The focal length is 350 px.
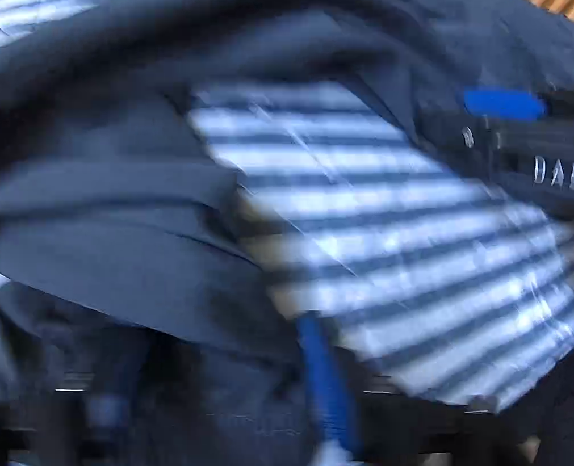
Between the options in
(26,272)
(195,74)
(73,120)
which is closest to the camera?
(26,272)

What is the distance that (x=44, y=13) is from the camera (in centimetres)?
14.8

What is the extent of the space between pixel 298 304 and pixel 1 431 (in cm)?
10.7

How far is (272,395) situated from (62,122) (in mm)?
139

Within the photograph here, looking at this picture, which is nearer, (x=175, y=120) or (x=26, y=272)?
(x=26, y=272)

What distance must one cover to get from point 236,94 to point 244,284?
0.093m

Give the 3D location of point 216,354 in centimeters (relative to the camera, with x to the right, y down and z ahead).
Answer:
(-2.3, 4.1, 10.9)

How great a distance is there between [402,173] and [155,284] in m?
0.133

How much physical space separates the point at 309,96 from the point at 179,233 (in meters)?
0.105

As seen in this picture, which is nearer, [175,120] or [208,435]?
[208,435]

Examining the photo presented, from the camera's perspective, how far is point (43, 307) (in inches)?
3.70

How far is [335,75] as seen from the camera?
0.182 meters

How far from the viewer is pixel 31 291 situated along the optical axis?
9.5 cm

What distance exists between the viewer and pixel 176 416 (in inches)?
3.94

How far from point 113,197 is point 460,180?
0.183 metres

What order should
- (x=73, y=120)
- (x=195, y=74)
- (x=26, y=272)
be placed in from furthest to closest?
(x=195, y=74) > (x=73, y=120) > (x=26, y=272)

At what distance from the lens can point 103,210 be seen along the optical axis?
0.355 feet

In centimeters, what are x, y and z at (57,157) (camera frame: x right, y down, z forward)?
(-9.1, -3.0, 11.5)

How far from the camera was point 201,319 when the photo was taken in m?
0.103

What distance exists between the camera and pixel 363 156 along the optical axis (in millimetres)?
168

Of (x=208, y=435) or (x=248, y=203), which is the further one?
(x=248, y=203)

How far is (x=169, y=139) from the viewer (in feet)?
0.435

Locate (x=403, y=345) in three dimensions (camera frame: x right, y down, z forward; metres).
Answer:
(0.051, 0.048, 0.139)
